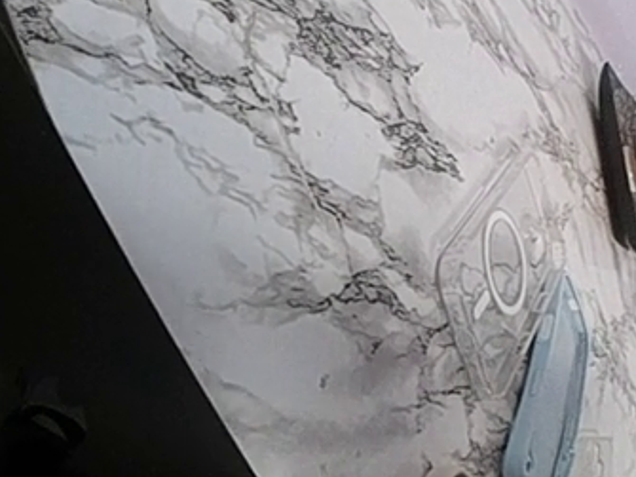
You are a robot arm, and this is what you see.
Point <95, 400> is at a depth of 11.0 cm.
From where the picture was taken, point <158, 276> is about 15.5 cm away.
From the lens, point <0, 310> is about 9.5 cm away.
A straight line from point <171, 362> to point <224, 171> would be 6.8 cm long.
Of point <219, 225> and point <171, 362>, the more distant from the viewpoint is point <219, 225>.
